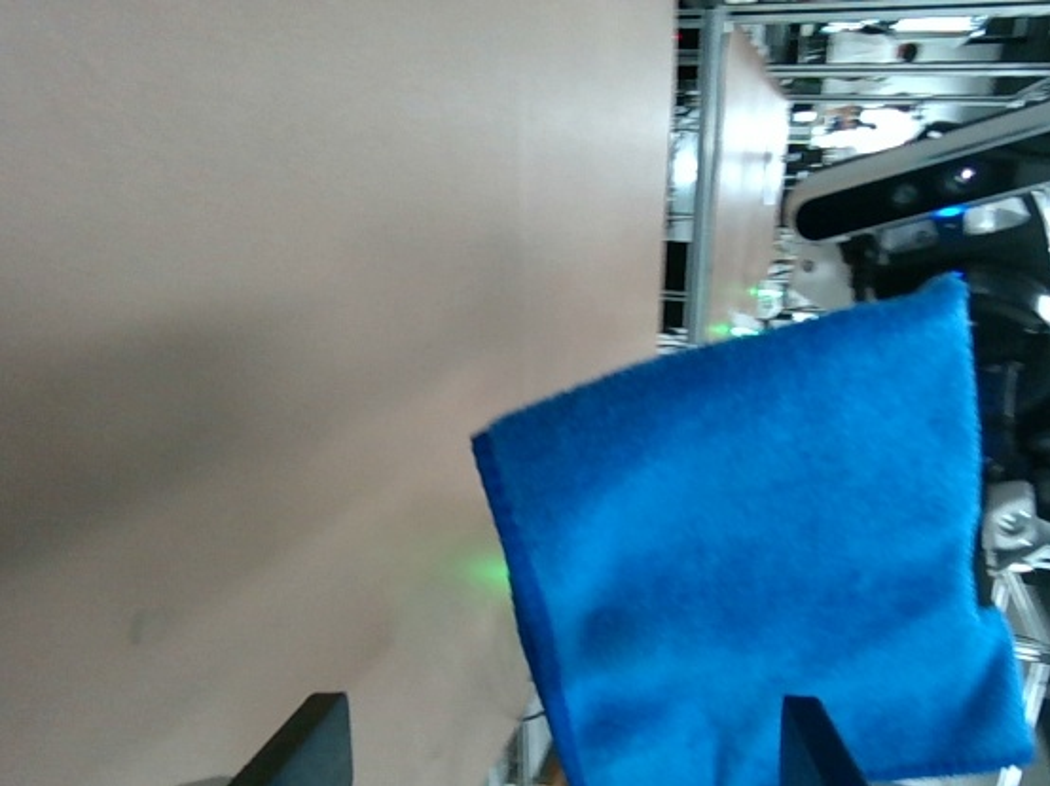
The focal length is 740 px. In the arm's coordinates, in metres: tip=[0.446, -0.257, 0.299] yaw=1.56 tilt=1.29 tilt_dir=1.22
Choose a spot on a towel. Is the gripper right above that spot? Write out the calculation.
Towel: pixel (734, 519)
Where the gripper would land: left of the image
Offset right in the image ≈ 0.061 m
Offset up in the image ≈ 0.029 m
Image right, in the arm's axes = (cos(yaw), sin(yaw)) = (cos(1.56), sin(1.56)) = (0.011, 1.000)
Image up, in the arm's axes = (-sin(yaw), cos(yaw)) = (-1.000, 0.011)
Move = offset right × image right + offset up × image up = 0.061 × (0.011, 1.000) + 0.029 × (-1.000, 0.011) = (-0.028, 0.061) m
New position = tip + move = (0.446, -0.257) + (-0.028, 0.061) = (0.418, -0.196) m
Distance to move = √((-0.028)² + 0.061²) = 0.067 m
Lined up (within 0.02 m)? 0.067 ≥ 0.02, so no
